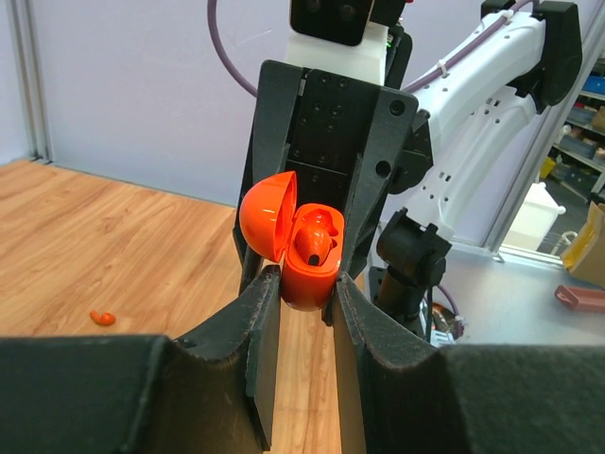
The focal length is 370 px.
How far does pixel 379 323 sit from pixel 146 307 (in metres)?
0.437

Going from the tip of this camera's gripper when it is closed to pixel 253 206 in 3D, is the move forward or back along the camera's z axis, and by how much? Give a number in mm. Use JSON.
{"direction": "back", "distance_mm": 22}

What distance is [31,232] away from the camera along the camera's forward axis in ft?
1.784

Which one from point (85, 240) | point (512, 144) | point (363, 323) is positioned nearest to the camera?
point (363, 323)

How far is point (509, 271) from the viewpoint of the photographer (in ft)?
2.453

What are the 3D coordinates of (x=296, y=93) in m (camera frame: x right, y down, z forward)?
(-0.006, -0.070, 0.189)

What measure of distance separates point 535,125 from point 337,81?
665 millimetres

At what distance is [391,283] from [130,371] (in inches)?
19.78

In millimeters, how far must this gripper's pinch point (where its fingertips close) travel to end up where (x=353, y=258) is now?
69

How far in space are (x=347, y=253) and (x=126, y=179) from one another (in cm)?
81.7

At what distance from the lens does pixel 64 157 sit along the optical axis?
0.834 meters

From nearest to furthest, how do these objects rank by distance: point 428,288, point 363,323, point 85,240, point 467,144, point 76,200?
point 363,323
point 467,144
point 428,288
point 85,240
point 76,200

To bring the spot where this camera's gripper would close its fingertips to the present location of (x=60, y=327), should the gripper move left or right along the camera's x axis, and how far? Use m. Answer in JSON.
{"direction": "left", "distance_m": 0.274}

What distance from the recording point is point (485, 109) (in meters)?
0.442

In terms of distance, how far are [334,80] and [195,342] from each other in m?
0.162

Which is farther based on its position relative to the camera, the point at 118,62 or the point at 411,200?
the point at 118,62

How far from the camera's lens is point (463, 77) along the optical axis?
0.359 metres

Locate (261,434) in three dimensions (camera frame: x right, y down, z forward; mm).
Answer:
(-12, 51, 92)

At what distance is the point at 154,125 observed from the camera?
78.0 centimetres

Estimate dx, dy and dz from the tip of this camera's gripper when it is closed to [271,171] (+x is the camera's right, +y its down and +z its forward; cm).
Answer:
(-1.7, -4.7, 3.4)

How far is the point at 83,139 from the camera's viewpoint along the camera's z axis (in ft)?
2.657

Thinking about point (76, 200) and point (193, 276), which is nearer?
point (193, 276)

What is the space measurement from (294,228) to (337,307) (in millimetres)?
36

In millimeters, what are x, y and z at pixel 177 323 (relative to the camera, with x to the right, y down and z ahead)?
(-159, 113, 448)

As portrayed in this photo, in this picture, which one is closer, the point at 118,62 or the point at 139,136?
the point at 118,62

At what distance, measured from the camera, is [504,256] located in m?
0.796

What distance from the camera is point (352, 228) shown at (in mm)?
173
